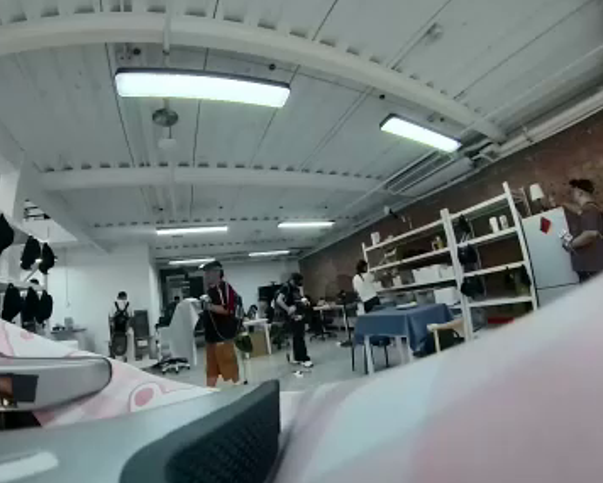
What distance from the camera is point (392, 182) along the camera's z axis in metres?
4.042

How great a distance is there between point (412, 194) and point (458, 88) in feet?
7.194

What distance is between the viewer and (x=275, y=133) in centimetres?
267.0

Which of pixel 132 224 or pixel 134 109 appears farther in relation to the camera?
pixel 132 224

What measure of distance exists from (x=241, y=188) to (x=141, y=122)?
5.887 ft

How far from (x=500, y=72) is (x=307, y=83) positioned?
1914mm

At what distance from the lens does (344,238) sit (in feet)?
16.569

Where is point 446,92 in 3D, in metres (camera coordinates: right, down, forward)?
(1.470, -1.546, 2.245)

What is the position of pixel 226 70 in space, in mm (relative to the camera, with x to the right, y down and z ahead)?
(-575, -1325, 1754)

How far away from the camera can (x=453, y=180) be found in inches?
147.27

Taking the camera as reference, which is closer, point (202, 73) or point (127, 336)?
point (202, 73)

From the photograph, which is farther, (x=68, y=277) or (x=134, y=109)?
(x=68, y=277)

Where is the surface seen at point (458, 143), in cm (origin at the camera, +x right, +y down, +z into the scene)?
(173.0, -111.2, 252.0)

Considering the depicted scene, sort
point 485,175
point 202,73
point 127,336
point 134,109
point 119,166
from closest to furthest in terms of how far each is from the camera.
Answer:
point 202,73
point 134,109
point 119,166
point 485,175
point 127,336

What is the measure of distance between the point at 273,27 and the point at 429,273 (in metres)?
3.593

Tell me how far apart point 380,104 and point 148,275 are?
182.55 inches

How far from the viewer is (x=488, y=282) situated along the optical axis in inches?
121.46

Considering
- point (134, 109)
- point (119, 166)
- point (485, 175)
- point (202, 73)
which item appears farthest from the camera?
point (485, 175)

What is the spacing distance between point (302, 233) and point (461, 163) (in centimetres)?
287.0

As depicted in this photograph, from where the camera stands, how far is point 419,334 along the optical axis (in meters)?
2.046

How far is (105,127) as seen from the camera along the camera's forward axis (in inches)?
78.47

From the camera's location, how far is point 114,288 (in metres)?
4.089

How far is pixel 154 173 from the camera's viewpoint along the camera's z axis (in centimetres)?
275.3
